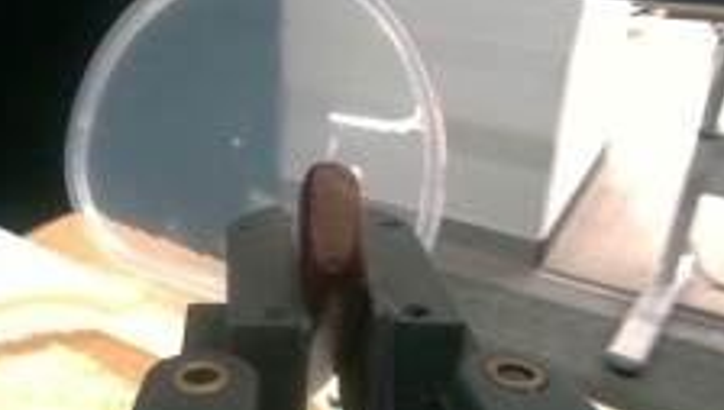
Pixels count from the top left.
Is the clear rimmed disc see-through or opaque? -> It is see-through, with the background visible through it.
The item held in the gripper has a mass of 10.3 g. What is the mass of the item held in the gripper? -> 10.3 g
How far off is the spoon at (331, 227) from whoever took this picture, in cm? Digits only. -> 9.2
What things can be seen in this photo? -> A dark gripper, a brown rounded handle, a clear disc with a pale rim, a pale wall panel, a grey floor and a metal leg are in view.
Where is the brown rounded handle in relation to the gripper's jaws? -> The brown handle is between the two jaws of the gripper.
